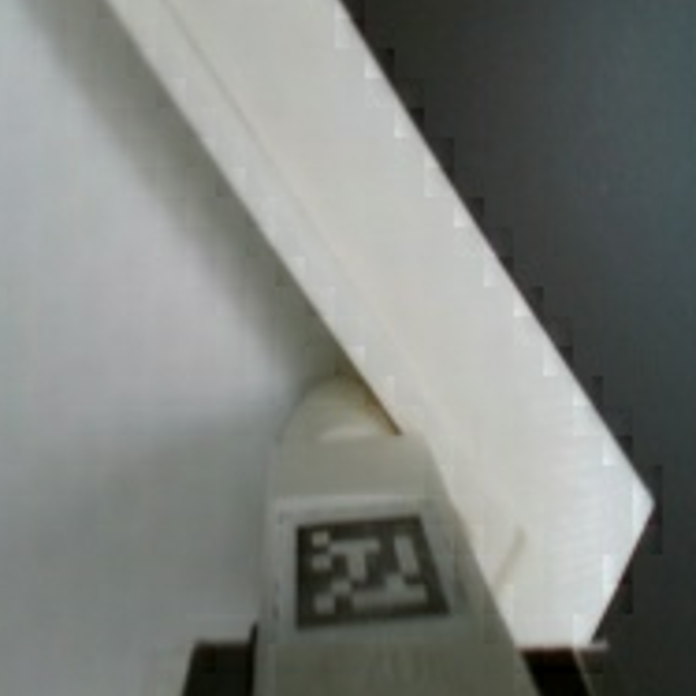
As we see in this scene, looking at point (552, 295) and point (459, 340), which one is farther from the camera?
point (552, 295)

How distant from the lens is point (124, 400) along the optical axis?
0.133 meters

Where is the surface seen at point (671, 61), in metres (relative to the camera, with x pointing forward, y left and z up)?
(0.142, -0.077, 0.038)

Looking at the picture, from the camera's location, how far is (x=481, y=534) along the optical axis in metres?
0.117

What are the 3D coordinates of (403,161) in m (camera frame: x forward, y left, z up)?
(0.107, -0.010, 0.019)

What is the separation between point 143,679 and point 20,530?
0.112 feet

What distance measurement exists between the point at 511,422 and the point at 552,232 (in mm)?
41

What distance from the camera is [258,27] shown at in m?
0.103

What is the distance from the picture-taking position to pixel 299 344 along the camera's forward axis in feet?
0.440

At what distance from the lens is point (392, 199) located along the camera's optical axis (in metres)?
0.107

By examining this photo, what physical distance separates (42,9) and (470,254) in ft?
0.302

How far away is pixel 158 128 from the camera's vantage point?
0.416 feet

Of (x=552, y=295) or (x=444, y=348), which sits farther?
(x=552, y=295)

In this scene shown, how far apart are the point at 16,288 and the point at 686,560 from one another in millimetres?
169

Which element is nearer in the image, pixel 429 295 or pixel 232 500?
pixel 429 295

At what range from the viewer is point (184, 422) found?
0.134m

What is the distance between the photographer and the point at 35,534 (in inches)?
5.29

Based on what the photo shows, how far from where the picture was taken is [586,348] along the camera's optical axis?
147mm

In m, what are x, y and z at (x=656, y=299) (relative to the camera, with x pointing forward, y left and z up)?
(0.148, -0.077, 0.007)

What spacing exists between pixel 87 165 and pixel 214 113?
0.040m

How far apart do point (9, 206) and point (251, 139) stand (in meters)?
0.060
